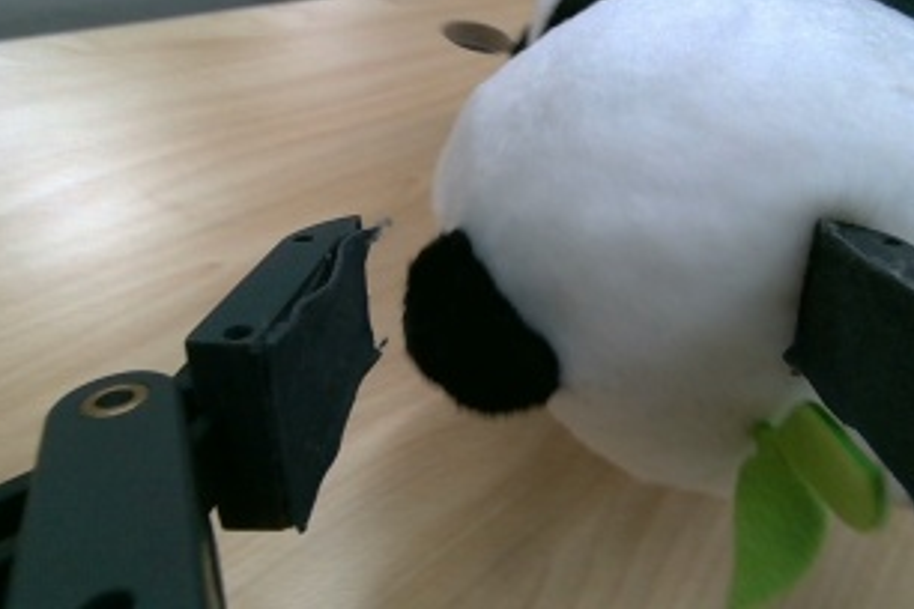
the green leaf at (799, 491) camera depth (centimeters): 12.6
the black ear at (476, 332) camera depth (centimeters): 13.8
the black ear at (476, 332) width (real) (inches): 1.0
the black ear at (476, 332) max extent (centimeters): 4.0
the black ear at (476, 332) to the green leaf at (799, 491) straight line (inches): 2.8
